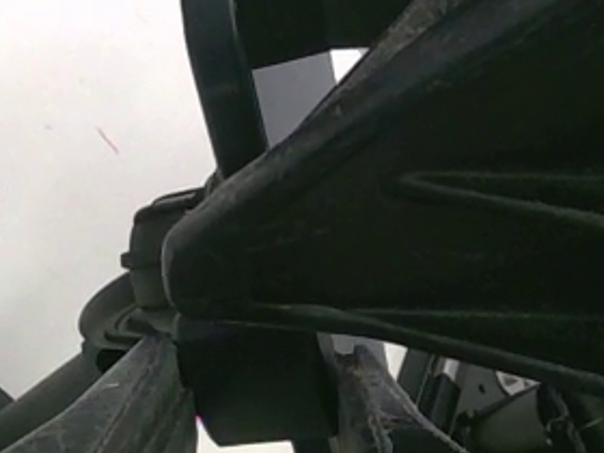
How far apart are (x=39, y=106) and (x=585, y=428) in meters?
0.31

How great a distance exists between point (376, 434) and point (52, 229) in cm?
34.1

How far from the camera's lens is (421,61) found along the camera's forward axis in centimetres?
10.1

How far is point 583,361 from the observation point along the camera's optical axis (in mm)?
112

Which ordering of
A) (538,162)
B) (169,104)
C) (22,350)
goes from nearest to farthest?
(538,162) → (22,350) → (169,104)

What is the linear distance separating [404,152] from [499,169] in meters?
0.01

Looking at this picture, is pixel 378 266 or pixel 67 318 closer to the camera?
pixel 378 266

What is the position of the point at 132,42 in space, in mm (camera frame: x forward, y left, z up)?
(536, 97, 105)

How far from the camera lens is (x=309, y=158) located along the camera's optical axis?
0.11 meters

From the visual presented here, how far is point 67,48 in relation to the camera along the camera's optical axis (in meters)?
0.49

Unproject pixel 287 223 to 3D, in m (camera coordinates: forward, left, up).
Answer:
(0.117, 0.002, 0.000)

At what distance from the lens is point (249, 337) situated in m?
0.14

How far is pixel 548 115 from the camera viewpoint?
10.0cm

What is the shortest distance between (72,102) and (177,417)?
0.38 m

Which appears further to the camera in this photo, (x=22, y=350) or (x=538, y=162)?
(x=22, y=350)

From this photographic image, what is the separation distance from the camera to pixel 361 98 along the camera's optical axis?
0.349 ft

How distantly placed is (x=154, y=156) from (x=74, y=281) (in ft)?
0.35

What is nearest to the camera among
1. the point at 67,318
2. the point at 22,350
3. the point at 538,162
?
the point at 538,162

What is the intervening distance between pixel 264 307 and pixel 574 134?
0.05 meters

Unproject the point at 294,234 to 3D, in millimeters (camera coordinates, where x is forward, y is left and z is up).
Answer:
(117, 1, -1)

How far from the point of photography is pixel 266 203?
0.378ft

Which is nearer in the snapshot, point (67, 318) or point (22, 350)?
point (22, 350)

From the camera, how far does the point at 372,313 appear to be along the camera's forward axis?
4.76 inches
